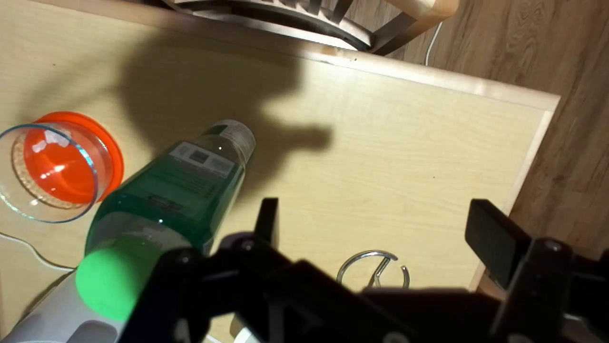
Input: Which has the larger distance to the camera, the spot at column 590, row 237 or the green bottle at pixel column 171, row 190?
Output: The more distant is the spot at column 590, row 237.
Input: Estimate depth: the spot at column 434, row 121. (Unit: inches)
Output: I'd estimate 22.1 in.
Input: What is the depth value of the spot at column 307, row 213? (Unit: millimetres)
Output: It's 613 mm away.
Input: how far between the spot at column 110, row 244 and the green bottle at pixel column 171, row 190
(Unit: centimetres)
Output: Roughly 6.8 cm in a straight line.
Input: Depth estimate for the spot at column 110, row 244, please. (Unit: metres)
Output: 0.225 m.
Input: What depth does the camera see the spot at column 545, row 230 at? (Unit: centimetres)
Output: It's about 154.7 cm away.
